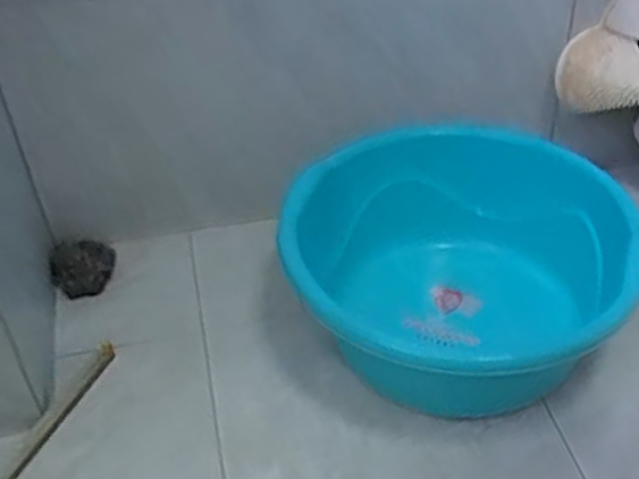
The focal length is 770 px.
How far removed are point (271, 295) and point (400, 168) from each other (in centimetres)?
25.7

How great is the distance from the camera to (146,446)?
3.102ft

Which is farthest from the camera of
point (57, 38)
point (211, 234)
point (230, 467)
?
point (211, 234)

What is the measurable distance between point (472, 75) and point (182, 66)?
0.442 m

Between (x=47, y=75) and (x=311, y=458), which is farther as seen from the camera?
(x=47, y=75)

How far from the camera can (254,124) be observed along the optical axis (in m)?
1.256

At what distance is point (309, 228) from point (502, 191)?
0.949 feet

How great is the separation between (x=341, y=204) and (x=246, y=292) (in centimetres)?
18.7

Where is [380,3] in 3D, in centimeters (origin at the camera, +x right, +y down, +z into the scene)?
(9.2, -34.2, 114.1)

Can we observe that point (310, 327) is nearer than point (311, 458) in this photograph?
No

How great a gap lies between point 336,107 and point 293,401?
0.473 metres

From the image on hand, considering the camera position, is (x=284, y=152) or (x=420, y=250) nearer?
(x=420, y=250)

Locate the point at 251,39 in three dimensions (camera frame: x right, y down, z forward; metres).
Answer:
(-0.091, -0.282, 1.137)

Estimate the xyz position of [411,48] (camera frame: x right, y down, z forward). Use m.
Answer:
(0.144, -0.295, 1.202)

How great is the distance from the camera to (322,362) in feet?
3.417

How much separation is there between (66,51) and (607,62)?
0.761m

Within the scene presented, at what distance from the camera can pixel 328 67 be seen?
3.872ft

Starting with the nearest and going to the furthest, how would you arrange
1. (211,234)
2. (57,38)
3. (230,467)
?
(230,467)
(57,38)
(211,234)

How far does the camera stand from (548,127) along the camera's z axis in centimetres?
129.4

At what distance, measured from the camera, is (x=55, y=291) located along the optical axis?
112.2cm

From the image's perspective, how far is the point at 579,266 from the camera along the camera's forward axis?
1024 millimetres

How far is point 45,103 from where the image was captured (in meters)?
1.099

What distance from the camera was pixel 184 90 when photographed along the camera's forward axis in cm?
119.2
